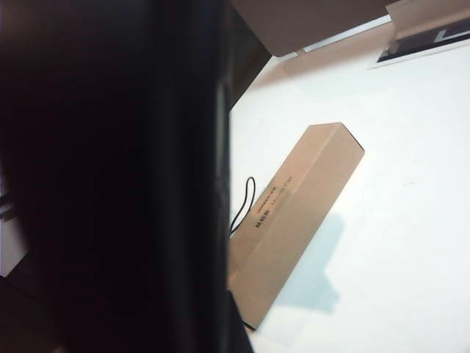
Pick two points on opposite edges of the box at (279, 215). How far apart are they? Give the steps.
True size ~ 9.1 cm
Edge pixels: (257, 201), (312, 235)
Size in pixels = sqrt((312 - 257)**2 + (235 - 201)**2) = 65 px
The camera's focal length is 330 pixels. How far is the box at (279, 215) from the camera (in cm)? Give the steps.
Distance from the camera = focal length * true size / size in pixels = 330 * 9.1 / 65 = 46.2 cm
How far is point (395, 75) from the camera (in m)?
0.58
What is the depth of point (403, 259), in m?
0.35
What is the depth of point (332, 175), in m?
0.47
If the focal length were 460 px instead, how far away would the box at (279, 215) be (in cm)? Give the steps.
Distance from the camera = focal length * true size / size in pixels = 460 * 9.1 / 65 = 64.4 cm
